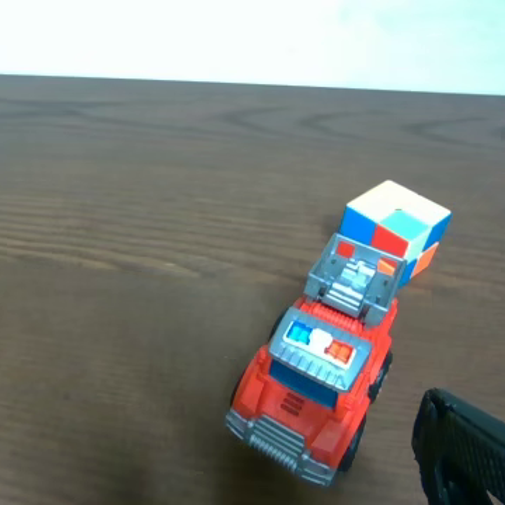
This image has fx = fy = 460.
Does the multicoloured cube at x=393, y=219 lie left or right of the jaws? Right
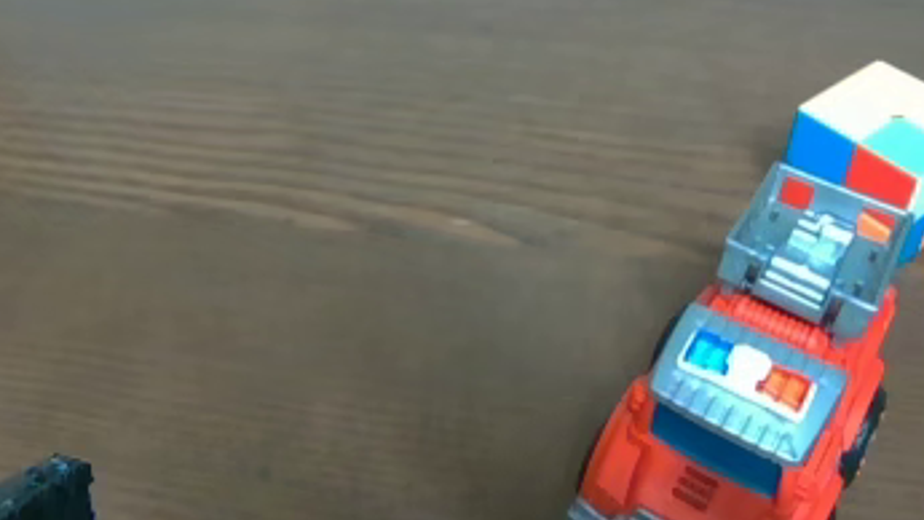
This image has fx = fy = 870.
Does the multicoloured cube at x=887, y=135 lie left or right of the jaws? Right
